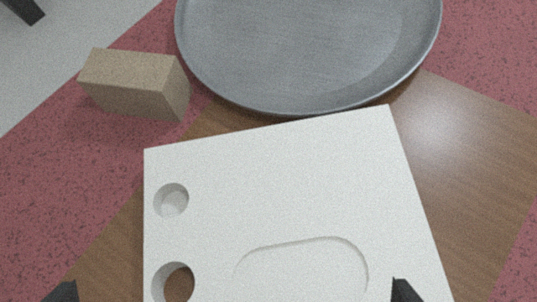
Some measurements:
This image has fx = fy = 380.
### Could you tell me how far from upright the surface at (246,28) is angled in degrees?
90

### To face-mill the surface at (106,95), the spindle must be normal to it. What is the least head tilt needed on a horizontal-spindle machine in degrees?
0

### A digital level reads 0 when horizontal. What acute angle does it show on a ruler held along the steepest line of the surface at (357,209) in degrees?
0

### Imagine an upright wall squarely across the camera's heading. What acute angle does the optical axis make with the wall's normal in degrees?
64

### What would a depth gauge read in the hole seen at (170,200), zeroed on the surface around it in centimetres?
1.9

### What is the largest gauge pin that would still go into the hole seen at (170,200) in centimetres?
3.1

